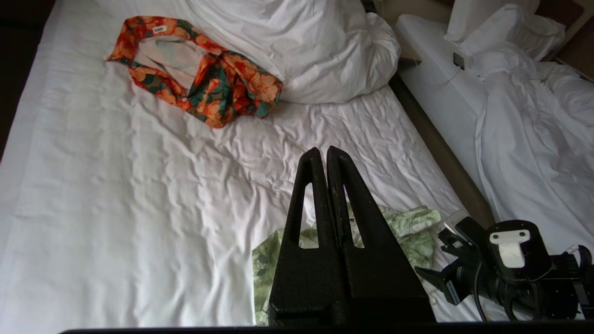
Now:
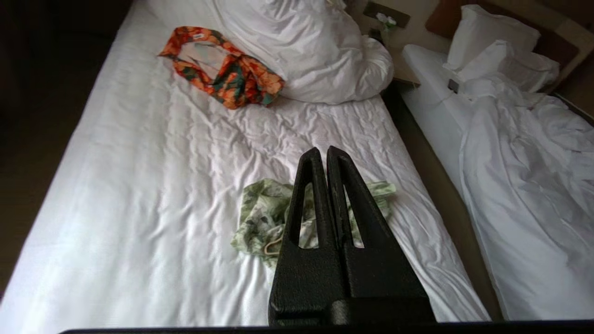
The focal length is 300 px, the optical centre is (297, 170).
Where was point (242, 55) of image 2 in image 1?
[223, 53]
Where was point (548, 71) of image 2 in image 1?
[554, 36]
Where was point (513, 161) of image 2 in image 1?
[541, 148]
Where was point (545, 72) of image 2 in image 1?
[552, 36]
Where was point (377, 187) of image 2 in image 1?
[416, 215]
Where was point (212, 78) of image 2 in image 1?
[187, 87]
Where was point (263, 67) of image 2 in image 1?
[252, 65]
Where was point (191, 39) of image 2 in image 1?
[150, 33]
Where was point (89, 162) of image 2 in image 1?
[13, 252]
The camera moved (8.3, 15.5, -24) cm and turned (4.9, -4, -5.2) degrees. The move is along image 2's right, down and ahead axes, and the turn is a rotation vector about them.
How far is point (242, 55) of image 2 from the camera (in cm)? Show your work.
Same point in image 1: (223, 53)
Lens distortion: small
Corrected for the turn = (223, 53) rotated by (-4.9, 4, 5.2) degrees = (256, 78)
Disparity in y = 78 − 55 = 23 px
Pixels from centre = 78 − 170 = -92 px
Depth = (focal length × move down − pixels from centre × move ahead) / disparity = (300 × 15.5 − (-92) × (-24)) / 23 = (4650 − 2208) / 23 = 2442 / 23 = 106.2 cm
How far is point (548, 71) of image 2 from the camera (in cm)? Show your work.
Same point in image 1: (554, 36)
Lens distortion: small
Corrected for the turn = (554, 36) rotated by (-4.9, 4, 5.2) degrees = (594, 83)
Disparity in x = 594 − 548 = 46 px
Pixels from centre = 594 − 297 = 297 px
Depth = (focal length × move right − pixels from centre × move ahead) / disparity = (300 × 8.3 − 297 × (-24)) / 46 = (2490 − (-7128)) / 46 = 9618 / 46 = 209.1 cm
